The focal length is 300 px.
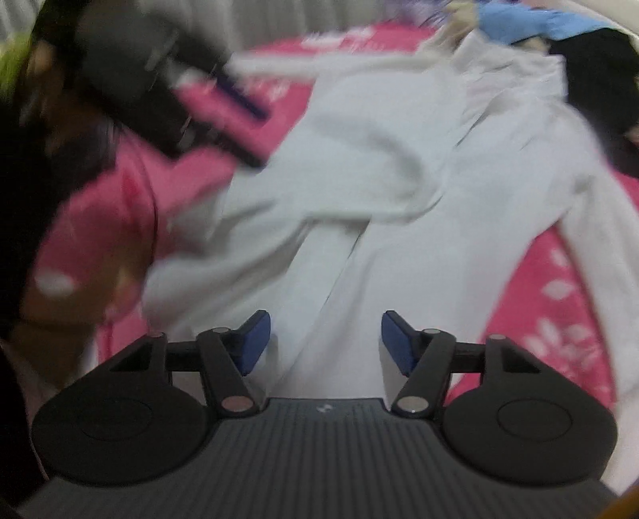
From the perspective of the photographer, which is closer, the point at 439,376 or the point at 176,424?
the point at 176,424

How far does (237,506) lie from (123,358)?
6.2cm

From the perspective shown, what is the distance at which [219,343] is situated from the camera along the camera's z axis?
89 mm

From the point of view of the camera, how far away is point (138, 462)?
0.122ft

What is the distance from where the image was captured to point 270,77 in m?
0.406

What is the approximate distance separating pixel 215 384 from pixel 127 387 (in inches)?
0.93

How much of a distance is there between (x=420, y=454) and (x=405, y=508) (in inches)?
0.49

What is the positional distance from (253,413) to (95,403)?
0.039 meters

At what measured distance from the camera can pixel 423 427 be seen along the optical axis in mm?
52

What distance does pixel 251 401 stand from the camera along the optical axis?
61mm

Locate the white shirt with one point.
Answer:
[399,224]

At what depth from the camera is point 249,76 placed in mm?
413

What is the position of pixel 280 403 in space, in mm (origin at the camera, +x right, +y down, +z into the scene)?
(-10, 30, 61)

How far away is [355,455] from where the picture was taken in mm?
46

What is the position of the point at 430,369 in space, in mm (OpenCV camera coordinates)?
(28, 28, 73)

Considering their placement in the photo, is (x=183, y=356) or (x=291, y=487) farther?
(x=183, y=356)

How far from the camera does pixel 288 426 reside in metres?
0.053
